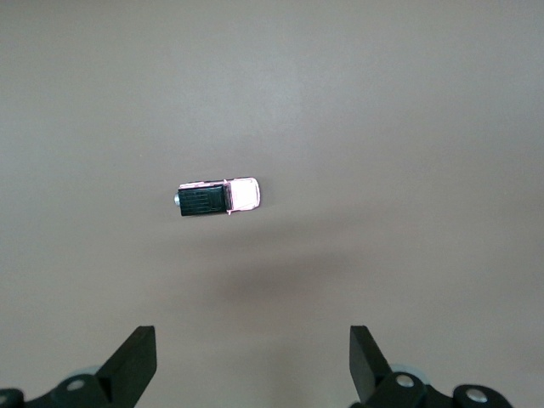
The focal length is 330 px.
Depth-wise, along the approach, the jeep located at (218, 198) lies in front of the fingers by 13.3 inches.
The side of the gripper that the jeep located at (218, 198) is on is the left.
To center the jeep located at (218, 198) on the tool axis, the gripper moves 2.9 inches to the left and 1.8 inches up.
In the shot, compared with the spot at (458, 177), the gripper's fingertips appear lower.
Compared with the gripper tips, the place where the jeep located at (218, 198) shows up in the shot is higher.
